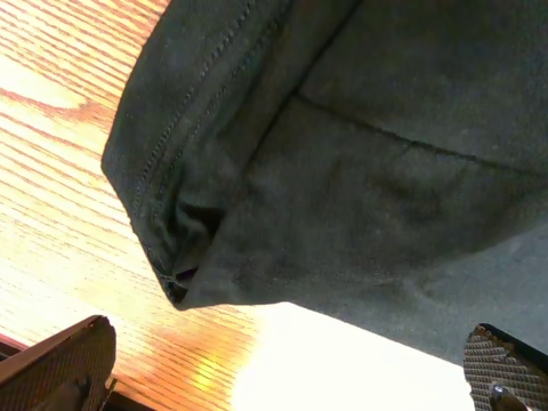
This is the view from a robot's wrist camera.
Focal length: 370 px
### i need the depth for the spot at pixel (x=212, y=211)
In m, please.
around 0.151 metres

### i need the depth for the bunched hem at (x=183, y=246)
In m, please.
around 0.162 metres

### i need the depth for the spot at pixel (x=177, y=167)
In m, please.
around 0.143 metres

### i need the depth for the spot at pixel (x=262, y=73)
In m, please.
around 0.122 metres

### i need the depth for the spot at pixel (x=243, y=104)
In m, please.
around 0.129 metres

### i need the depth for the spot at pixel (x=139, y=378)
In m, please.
around 0.243 metres

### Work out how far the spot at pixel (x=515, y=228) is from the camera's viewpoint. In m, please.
around 0.123 metres

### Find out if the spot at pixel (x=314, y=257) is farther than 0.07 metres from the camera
yep

